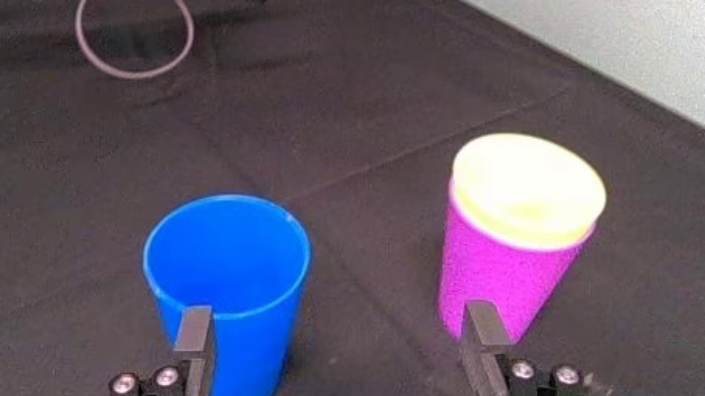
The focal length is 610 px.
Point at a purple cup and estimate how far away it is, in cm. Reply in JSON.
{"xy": [510, 277], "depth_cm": 26.0}
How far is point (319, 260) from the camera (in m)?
0.345
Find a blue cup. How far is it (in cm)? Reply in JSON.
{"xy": [229, 291], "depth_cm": 28.7}
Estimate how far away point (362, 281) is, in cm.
33.4
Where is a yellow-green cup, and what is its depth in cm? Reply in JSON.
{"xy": [527, 188], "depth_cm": 26.5}
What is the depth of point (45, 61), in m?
0.511
